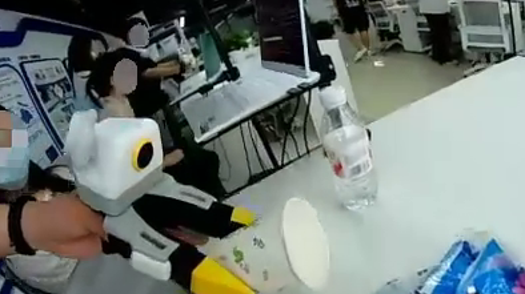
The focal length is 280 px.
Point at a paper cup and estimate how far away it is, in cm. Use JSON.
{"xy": [277, 253], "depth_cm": 18.4}
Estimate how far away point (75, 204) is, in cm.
19.0
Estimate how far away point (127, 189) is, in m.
0.192
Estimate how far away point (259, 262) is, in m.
0.191
